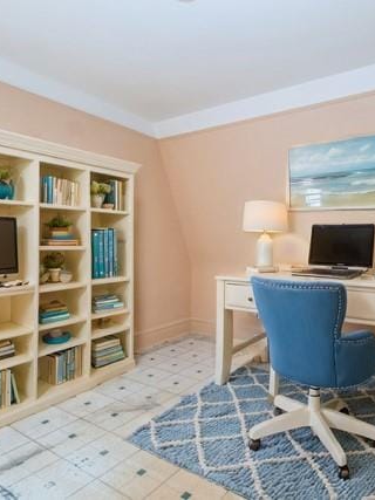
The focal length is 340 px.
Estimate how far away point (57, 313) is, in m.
2.395
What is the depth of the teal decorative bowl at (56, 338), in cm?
243.9
